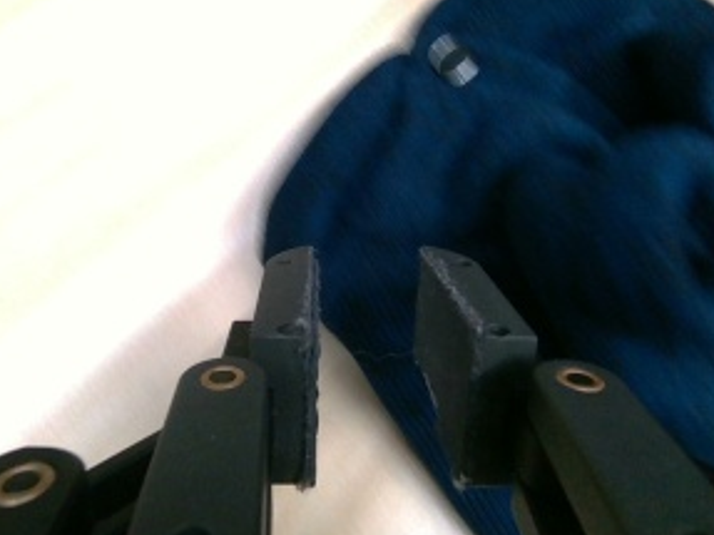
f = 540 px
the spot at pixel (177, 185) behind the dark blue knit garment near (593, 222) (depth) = 2.9 centimeters
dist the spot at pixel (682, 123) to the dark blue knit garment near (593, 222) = 6.4 centimeters
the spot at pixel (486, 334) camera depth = 7.6 centimeters
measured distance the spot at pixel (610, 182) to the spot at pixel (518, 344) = 7.5 centimeters
